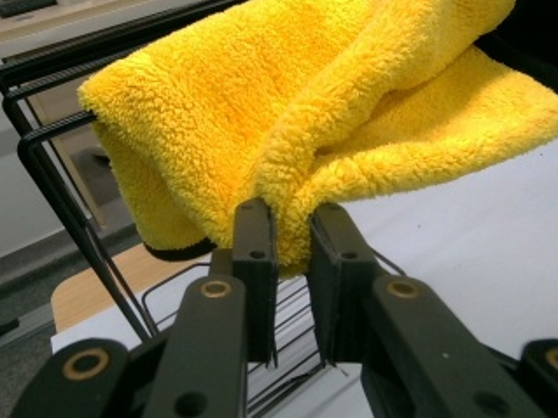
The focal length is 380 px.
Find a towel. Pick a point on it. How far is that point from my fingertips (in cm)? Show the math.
Where the fingertips would meet: at (281, 233), depth ~ 11.4 cm
Towel: at (333, 111), depth ~ 9.9 cm
Forward = object depth - fingertip depth = 9.9 - 11.4 = -1.5 cm
Right of the fingertips ~ 1.2 cm
Down from the fingertips ~ -3.3 cm
Straight-line distance = sqrt(forward**2 + right**2 + down**2) = sqrt((-1.5)**2 + 1.2**2 + (-3.3)**2) = 3.8 cm
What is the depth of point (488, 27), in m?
0.126
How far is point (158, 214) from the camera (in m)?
0.128
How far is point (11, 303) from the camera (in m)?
1.281
